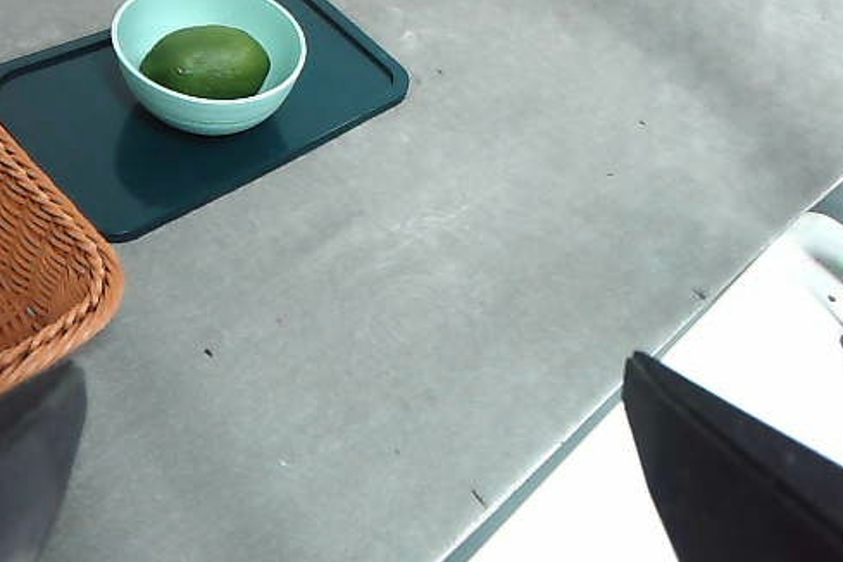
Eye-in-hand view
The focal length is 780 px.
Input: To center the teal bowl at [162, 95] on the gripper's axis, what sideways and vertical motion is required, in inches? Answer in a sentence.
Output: In the gripper's own frame, pointing the fingers straight at the teal bowl at [162, 95] calls for a shift of 4.7 inches to the left and 1.6 inches down.
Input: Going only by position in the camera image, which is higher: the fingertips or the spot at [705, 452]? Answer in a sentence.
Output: The fingertips are higher in the camera image.
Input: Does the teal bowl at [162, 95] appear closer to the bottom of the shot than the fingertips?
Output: No.
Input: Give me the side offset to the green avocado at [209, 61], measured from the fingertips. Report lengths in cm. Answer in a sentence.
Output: In the left-right direction, the green avocado at [209, 61] is displaced from the claw by 9.6 centimetres to the left.
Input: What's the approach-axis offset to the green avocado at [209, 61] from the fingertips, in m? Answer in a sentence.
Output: Moving straight along its axis, the tool tip reaches the level of the green avocado at [209, 61] after 0.392 metres.
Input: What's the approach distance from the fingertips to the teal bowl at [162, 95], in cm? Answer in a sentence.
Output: The approach depth from the fingertips to the teal bowl at [162, 95] is about 35.8 centimetres.
